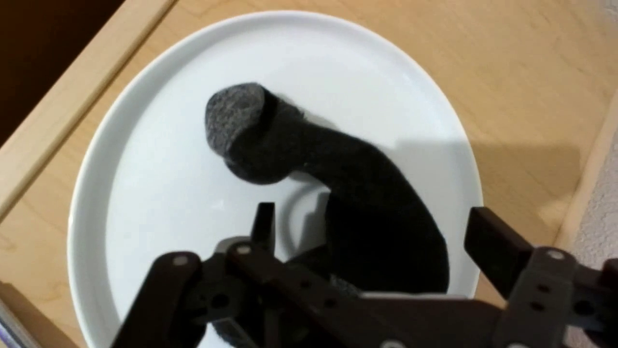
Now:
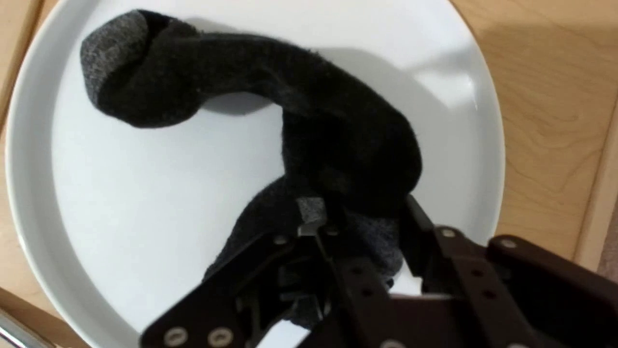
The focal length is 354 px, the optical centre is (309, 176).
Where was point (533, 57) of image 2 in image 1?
[501, 186]
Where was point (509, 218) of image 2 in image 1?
hidden
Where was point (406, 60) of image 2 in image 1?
[418, 165]
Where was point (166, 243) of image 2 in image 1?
hidden
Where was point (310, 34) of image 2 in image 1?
[353, 126]
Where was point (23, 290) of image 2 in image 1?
[37, 295]
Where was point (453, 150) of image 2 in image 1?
hidden
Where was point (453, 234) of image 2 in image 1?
on the gripper
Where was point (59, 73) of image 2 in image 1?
[146, 103]
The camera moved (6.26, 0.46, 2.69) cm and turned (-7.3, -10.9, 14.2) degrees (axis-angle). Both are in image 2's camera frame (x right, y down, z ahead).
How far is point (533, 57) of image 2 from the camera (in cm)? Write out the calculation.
Match in image 1: (501, 186)
Lens distortion: small
With the camera's turn undone = (501, 186) rotated by (7.3, 10.9, -14.2) degrees = (592, 75)
Disparity in x = 592 − 533 = 59 px
Pixels from centre = 592 − 309 = 283 px
Depth = (focal length × move right − pixels from centre × move ahead) ÷ disparity = (354 × 6.26 − 283 × 2.69) ÷ 59 = (2216.04 − 761.27) ÷ 59 = 1454.77 ÷ 59 = 24.7 cm
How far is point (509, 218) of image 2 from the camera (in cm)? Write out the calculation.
Match in image 1: hidden, so can't triangulate
Depth by eye ≈ 23.9 cm
